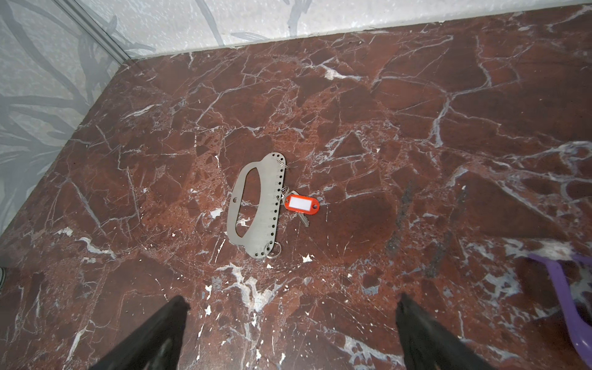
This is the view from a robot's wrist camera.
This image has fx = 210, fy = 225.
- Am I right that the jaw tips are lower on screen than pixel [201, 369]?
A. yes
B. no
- B
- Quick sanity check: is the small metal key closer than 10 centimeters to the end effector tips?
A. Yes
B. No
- B
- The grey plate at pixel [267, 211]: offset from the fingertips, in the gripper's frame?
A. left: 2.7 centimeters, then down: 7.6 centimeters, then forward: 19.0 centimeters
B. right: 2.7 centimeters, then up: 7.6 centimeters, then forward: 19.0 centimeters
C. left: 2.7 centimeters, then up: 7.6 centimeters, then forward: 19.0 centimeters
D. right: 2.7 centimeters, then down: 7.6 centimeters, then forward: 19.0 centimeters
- A
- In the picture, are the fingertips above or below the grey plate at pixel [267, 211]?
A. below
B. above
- A
